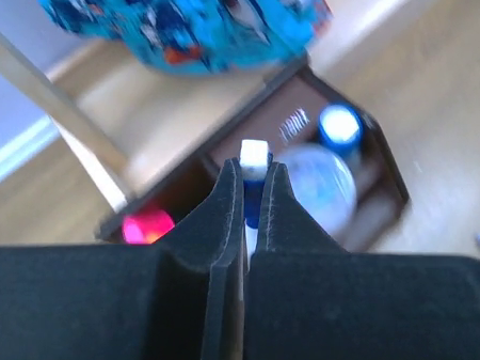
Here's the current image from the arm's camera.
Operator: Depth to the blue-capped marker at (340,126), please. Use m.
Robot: 0.280 m
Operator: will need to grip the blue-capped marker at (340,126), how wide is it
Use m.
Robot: 0.028 m
